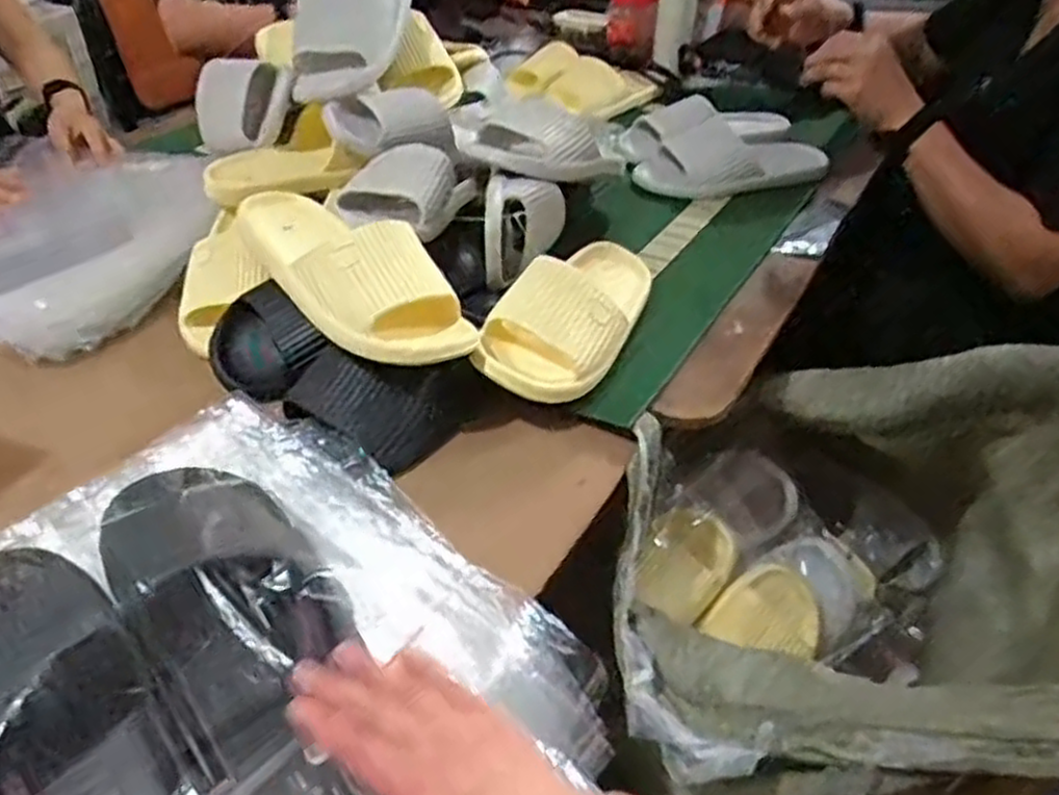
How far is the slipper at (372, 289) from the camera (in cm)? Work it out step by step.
Edge pixels: (281, 191), (432, 364)
Real span across the line of sight ~ 19.7 cm
Span in the image = sqrt((432 - 281)**2 + (364 - 191)**2) = 230 px
Focal length ~ 790 px
Depth = focal length * real span / span in the image = 790 * 19.7 / 230 = 67.7 cm
